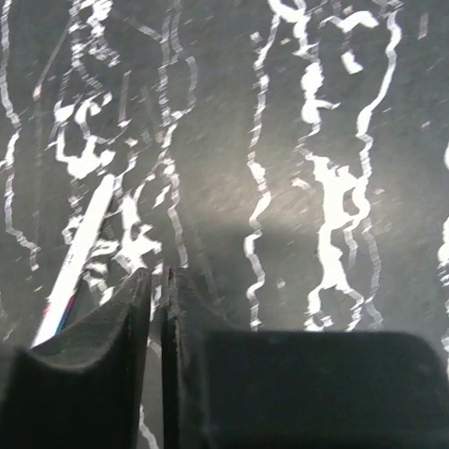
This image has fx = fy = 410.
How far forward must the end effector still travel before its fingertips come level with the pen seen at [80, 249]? To be level with the pen seen at [80, 249], the gripper must still advance 4.3 cm.
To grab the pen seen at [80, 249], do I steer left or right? Horizontally, the pen seen at [80, 249] is offset from the gripper to the left.
